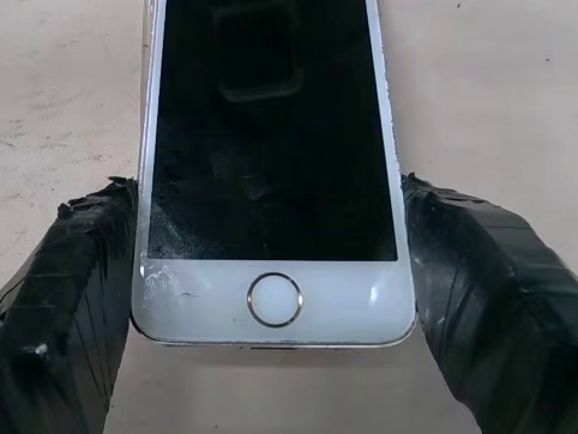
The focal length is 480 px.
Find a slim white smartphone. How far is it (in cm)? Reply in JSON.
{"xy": [271, 230], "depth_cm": 9.6}
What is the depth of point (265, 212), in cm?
9.7
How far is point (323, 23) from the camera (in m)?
0.114
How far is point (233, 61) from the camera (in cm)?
11.0
